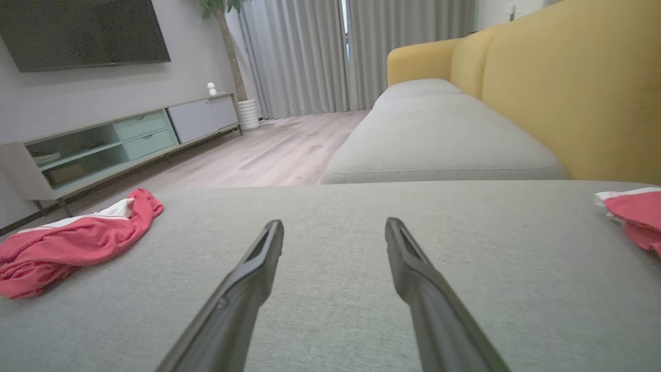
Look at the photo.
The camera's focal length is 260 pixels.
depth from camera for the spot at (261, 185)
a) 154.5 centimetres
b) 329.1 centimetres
a)

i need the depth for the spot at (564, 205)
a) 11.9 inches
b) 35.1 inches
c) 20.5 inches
a)

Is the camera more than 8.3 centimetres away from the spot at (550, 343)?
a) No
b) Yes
b)

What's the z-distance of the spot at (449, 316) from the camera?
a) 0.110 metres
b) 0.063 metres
b)

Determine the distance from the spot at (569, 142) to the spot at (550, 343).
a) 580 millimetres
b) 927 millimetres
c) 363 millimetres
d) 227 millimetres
a)

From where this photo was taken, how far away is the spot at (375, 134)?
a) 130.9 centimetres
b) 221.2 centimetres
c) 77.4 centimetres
c)

